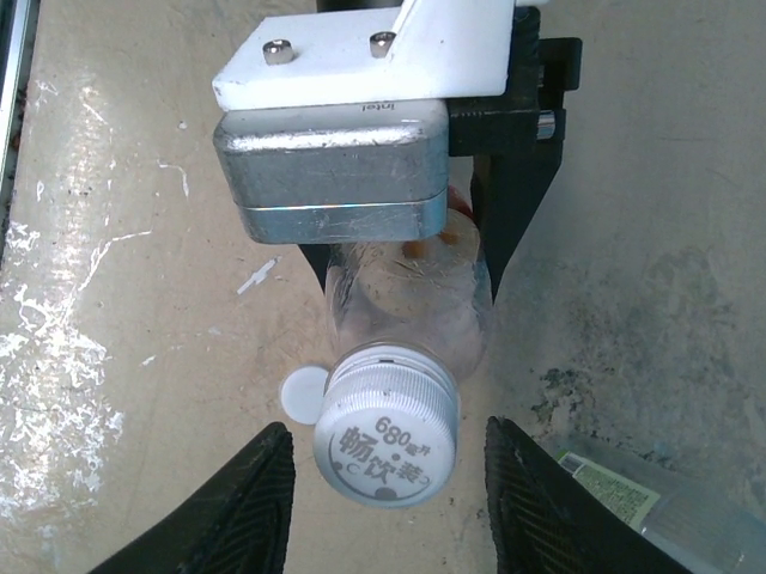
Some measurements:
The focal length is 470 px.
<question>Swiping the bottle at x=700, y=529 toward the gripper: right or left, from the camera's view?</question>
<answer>left</answer>
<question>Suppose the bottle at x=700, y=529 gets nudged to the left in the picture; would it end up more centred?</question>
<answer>yes</answer>
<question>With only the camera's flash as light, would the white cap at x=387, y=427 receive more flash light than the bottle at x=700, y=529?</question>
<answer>yes</answer>
